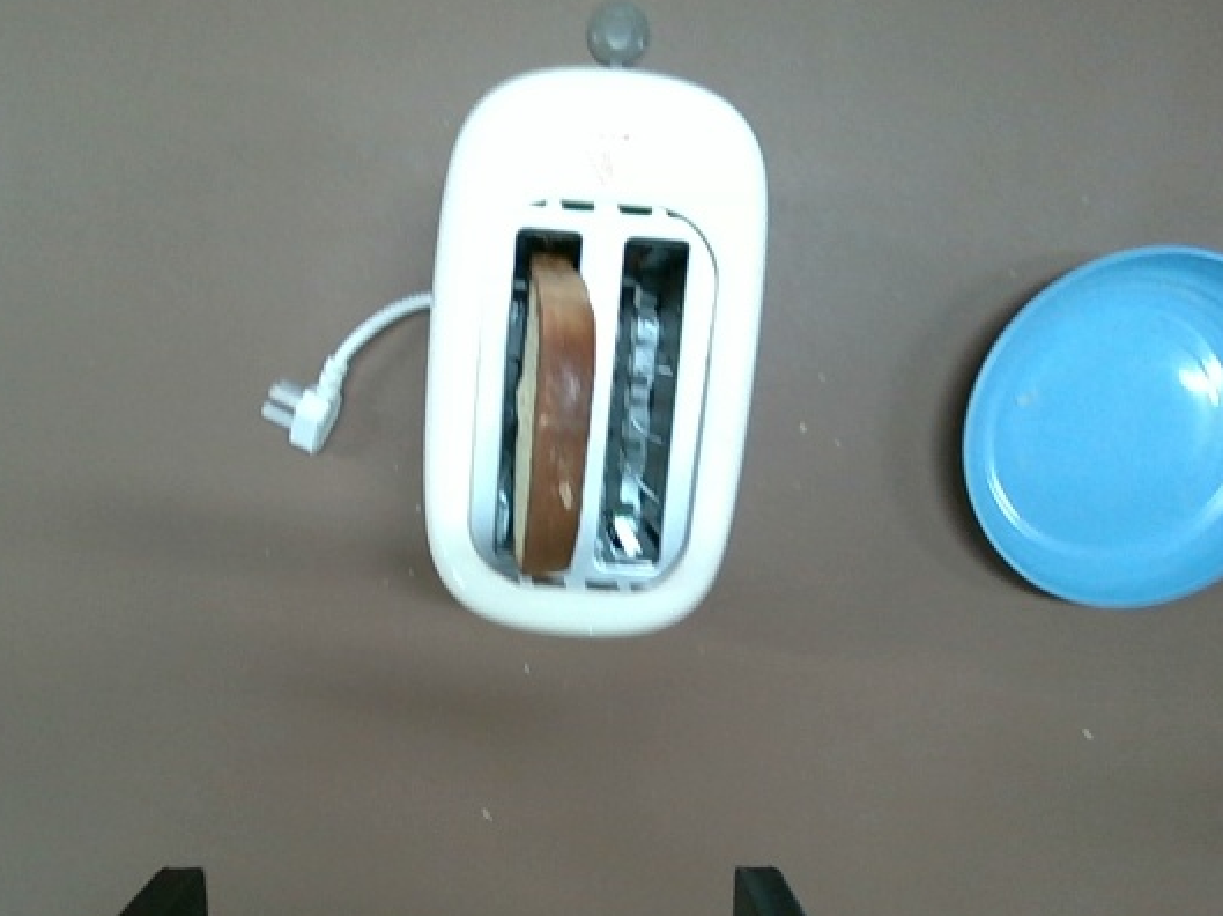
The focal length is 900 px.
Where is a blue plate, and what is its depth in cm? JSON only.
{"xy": [1127, 424], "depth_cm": 50.4}
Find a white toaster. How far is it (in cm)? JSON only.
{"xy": [477, 447], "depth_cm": 35.3}
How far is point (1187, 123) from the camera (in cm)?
47.6
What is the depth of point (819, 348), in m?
0.501
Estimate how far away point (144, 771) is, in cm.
55.5
